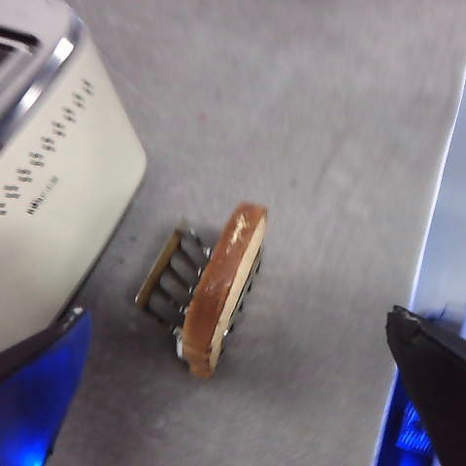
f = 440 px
Determine how far the end effector tips are from the rack at (167,282).
23.8 centimetres

What side-to-side motion aligns the claw with the bread at (225,285)?
left: 0.9 centimetres

What would it take, sideways and vertically, for the arm to point at the toaster at (16,183)?
left: 14.3 centimetres; up: 0.2 centimetres

In the approach direction, what's the distance between the fingertips and the toaster at (16,183)?
16.1 centimetres

How much does the wrist need to advance for the fingertips to be even with the bread at (225,285)?
10.6 centimetres

